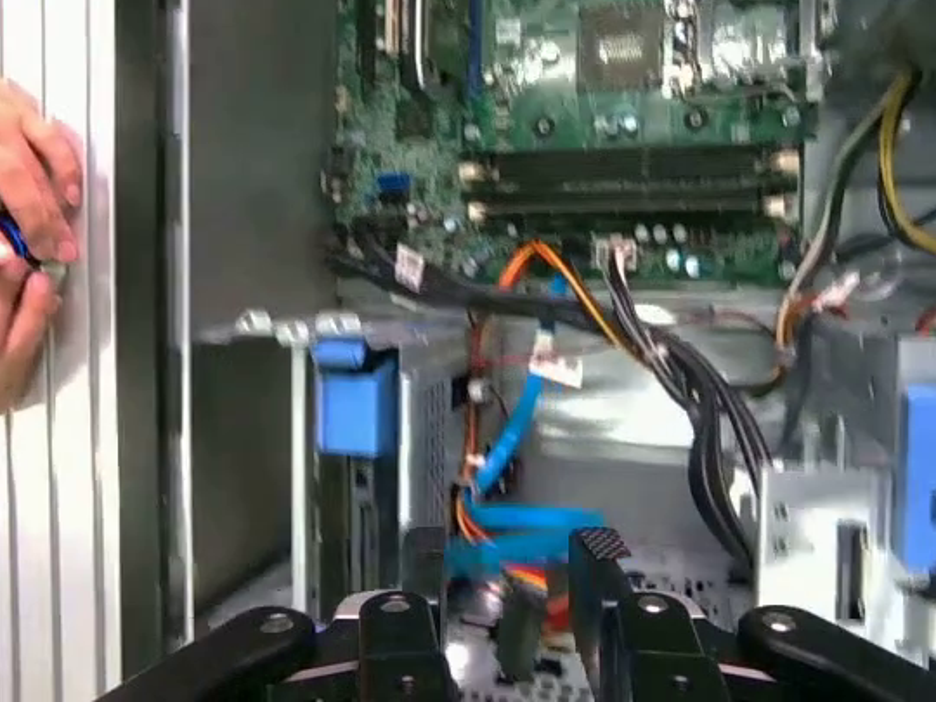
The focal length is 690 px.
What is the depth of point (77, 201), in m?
0.47
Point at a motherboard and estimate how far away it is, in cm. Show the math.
Pixel: (572, 51)
Edge pixels: (339, 68), (807, 79)
Size in the image = sqrt((807 - 339)^2 + (79 - 68)^2) = 468 px
Real size ≈ 24.4 cm
Depth = focal length * real size / size in the image = 690 * 24.4 / 468 = 36.0 cm
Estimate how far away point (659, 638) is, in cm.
10.3
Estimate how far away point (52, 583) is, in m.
0.49
